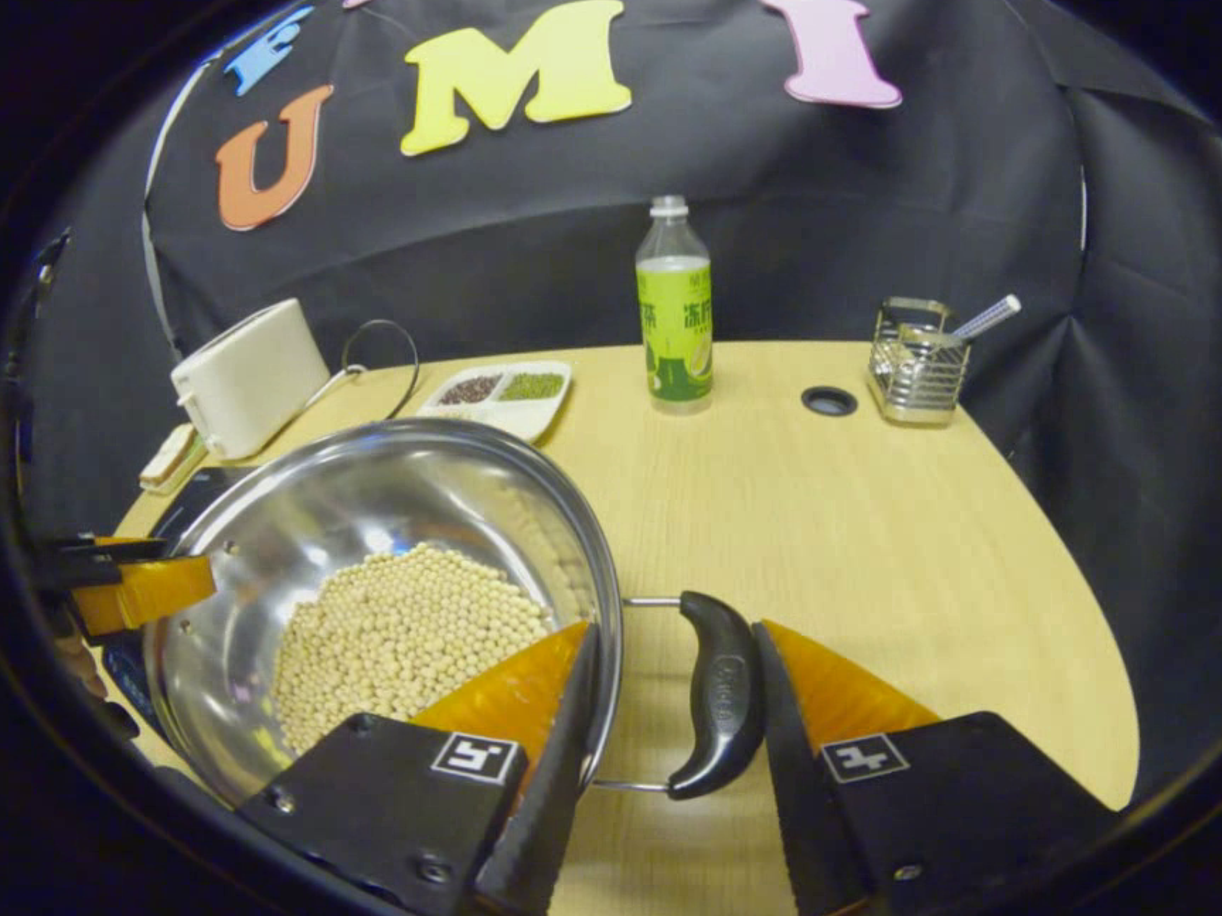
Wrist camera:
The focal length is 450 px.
- What should the robot do to move the metal holder @ (921,356) to where the green bottle @ (674,256) is? Give the distances along the camera's left/right, up/down and forward/back. (in cm)
= left by 21.0, up by 8.0 and back by 1.2
- Does the green bottle come in wider than 8 cm? Reply YES or NO.
= NO
